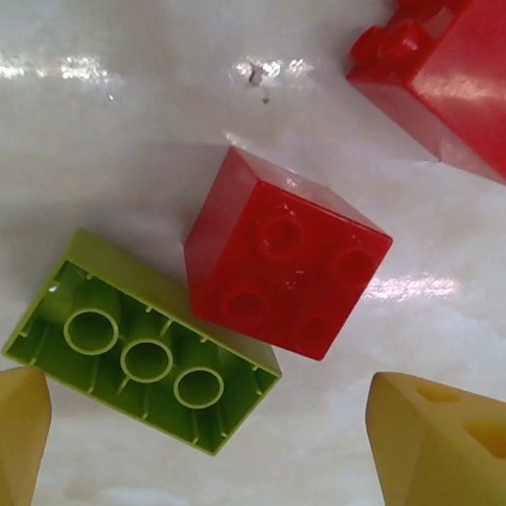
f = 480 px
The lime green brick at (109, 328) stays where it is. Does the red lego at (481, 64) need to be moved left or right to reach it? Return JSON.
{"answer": "left"}

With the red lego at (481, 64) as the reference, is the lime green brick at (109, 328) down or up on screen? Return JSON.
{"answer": "down"}

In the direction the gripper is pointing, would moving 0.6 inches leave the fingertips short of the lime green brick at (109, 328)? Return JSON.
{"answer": true}

